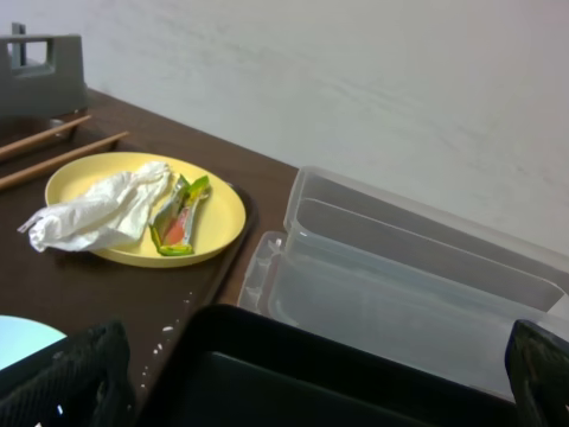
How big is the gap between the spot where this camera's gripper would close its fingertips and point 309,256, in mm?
192

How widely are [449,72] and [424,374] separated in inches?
16.56

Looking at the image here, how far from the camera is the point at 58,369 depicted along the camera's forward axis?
76 millimetres

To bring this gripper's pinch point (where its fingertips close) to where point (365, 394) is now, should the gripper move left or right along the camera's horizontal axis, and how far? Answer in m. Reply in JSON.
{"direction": "right", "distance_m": 0.056}

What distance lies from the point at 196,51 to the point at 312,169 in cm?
32.6

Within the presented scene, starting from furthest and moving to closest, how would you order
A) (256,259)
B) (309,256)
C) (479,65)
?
(479,65), (256,259), (309,256)

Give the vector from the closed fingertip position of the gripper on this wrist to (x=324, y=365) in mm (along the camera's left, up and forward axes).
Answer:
(-24, -80, 193)

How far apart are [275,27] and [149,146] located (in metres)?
0.242

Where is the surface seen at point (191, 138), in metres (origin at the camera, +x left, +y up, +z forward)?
(0.141, 0.116, 0.600)

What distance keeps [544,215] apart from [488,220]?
85 millimetres

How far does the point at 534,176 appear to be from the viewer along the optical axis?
1.836 feet

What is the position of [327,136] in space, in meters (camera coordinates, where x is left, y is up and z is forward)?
(-0.069, 0.120, 0.598)

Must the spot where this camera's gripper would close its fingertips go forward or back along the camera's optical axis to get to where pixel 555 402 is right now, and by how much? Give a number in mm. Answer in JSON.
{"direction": "back", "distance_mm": 18}

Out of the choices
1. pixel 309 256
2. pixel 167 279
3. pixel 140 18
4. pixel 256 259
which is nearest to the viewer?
pixel 309 256

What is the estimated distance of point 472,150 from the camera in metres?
0.563

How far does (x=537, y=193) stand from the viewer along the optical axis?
1.870 ft

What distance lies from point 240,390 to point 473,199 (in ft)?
1.601

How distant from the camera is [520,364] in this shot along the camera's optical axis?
8.5cm

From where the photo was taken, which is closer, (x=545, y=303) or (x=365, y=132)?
(x=545, y=303)

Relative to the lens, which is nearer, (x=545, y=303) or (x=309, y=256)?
(x=309, y=256)

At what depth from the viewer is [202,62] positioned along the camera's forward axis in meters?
0.586

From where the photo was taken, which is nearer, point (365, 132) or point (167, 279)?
point (167, 279)

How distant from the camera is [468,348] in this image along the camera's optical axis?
309 mm

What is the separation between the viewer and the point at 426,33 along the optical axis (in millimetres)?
509

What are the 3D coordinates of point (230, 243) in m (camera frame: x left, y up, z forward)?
(0.054, -0.031, 0.397)

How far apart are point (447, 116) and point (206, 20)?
1.236 ft

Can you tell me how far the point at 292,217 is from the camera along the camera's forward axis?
0.291 m
